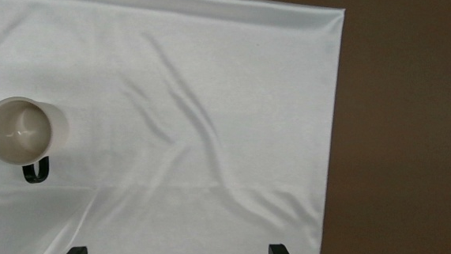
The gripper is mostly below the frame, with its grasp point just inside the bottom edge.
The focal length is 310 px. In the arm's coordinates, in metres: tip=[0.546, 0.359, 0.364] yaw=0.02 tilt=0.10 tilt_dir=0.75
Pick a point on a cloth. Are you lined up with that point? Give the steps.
Cloth: at (222, 104)
Spot straight below the gripper: (176, 162)
Gap right in the image ~ 0.080 m
Gap up in the image ~ 0.097 m
Image right, in the arm's axes = (cos(yaw), sin(yaw)) = (cos(0.02), sin(0.02)) = (1.000, 0.020)
Image up, in the arm's axes = (-sin(yaw), cos(yaw)) = (-0.020, 1.000)
Move = gap right * image right + gap up * image up = 0.080 * (1.000, 0.020) + 0.097 * (-0.020, 1.000) = (0.078, 0.099) m
Target = tip + move = (0.546, 0.359) + (0.078, 0.099) = (0.624, 0.458) m
Distance to move = sqrt(0.078**2 + 0.099**2) = 0.126 m
Lined up (within 0.02 m)? 0.126 >= 0.02, so no
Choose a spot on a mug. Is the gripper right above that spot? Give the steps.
Mug: at (20, 130)
Spot straight below the gripper: (176, 162)
Gap right in the image ~ -0.253 m
Gap up in the image ~ 0.058 m
Image right, in the arm's axes = (cos(yaw), sin(yaw)) = (cos(0.02), sin(0.02)) = (1.000, 0.020)
Image up, in the arm's axes = (-sin(yaw), cos(yaw)) = (-0.020, 1.000)
Move = gap right * image right + gap up * image up = -0.253 * (1.000, 0.020) + 0.058 * (-0.020, 1.000) = (-0.254, 0.053) m
Target = tip + move = (0.546, 0.359) + (-0.254, 0.053) = (0.292, 0.412) m
Distance to move = sqrt((-0.254)**2 + 0.053**2) = 0.259 m
Lined up (within 0.02 m)? 0.259 >= 0.02, so no
